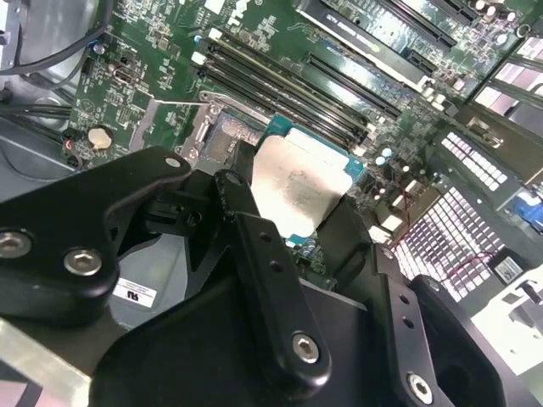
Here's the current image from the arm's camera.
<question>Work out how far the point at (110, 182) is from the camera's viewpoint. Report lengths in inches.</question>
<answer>Approximately 3.3 in.</answer>
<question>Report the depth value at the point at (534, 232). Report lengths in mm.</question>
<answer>The camera is 195 mm from the point at (534, 232).</answer>
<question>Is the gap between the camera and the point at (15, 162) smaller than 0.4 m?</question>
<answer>yes</answer>
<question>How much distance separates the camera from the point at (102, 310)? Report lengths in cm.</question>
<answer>Somewhere near 6.1 cm.</answer>
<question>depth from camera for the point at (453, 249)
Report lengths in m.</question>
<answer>The depth is 0.246 m.</answer>
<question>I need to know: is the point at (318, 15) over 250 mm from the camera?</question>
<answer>no</answer>
